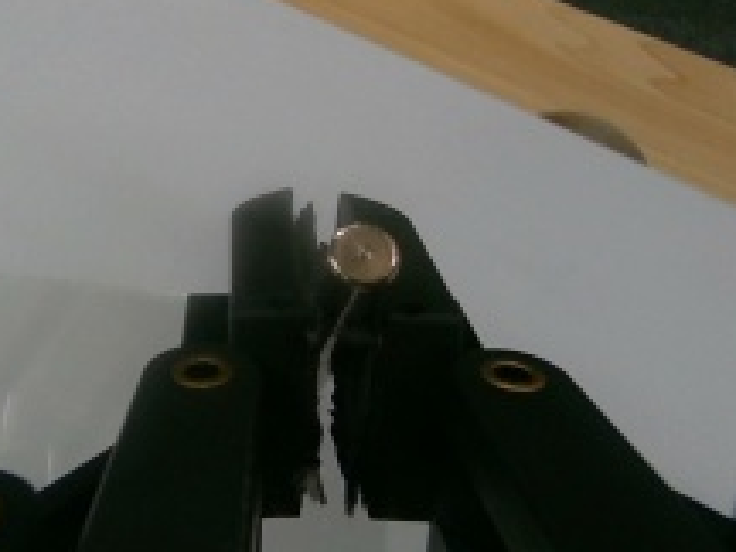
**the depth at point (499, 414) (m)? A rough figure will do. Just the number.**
0.07

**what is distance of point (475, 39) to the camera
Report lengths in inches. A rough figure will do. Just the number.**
13

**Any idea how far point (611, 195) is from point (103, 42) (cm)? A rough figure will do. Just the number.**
19

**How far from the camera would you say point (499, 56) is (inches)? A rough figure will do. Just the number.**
12

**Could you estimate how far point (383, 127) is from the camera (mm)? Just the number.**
258

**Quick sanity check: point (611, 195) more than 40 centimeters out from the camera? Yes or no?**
no

